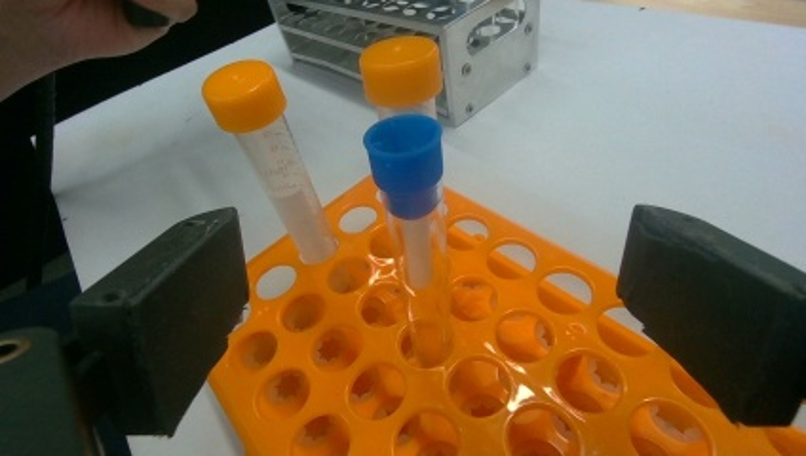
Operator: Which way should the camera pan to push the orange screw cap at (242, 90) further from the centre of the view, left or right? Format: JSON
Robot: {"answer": "right"}
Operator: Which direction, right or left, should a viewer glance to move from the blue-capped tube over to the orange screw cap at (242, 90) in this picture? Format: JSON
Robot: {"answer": "left"}
